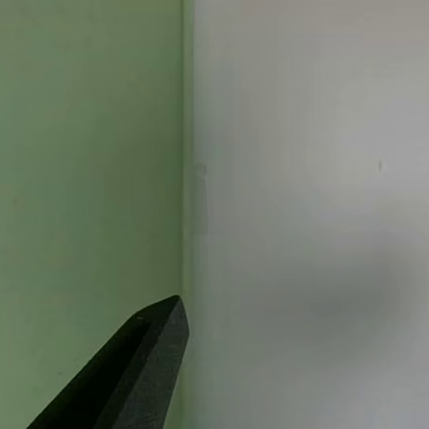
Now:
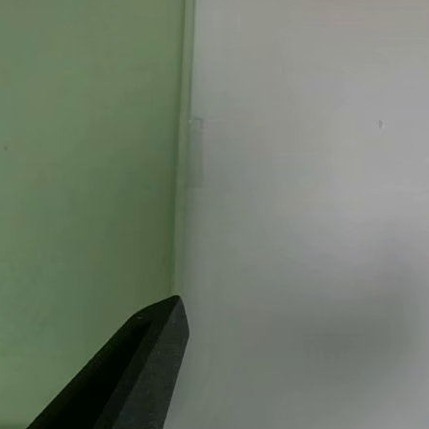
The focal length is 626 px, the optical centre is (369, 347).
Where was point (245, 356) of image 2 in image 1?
[256, 398]
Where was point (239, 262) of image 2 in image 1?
[247, 306]
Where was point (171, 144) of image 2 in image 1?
[176, 191]
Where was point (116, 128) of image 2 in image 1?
[122, 177]
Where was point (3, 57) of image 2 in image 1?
[7, 109]
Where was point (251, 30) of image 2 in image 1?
[249, 73]
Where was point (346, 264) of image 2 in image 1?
[351, 304]
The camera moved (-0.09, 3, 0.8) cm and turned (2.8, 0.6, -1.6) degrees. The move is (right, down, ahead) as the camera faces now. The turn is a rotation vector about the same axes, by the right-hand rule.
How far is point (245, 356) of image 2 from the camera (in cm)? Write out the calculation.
In image 1: (256, 398)
Lens distortion: small
With the camera's turn undone = (256, 398) rotated by (-2.8, -0.6, 1.6) degrees = (247, 426)
Parallax in y = 426 - 356 = 70 px
Pixels from centre = 426 - 347 = 79 px
Depth = (focal length * move down - pixels from centre * move ahead) / parallax = (626 * 3 - 79 * 0.8) / 70 = (1878 - 63.2) / 70 = 1814.8 / 70 = 25.9 cm
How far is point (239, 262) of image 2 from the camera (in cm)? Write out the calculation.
In image 1: (247, 306)
Lens distortion: small
With the camera's turn undone = (247, 306) rotated by (-2.8, -0.6, 1.6) degrees = (241, 333)
Parallax in y = 333 - 262 = 71 px
Pixels from centre = 333 - 347 = -14 px
Depth = (focal length * move down - pixels from centre * move ahead) / parallax = (626 * 3 - (-14) * 0.8) / 71 = (1878 - (-11.2)) / 71 = 1889.2 / 71 = 26.6 cm
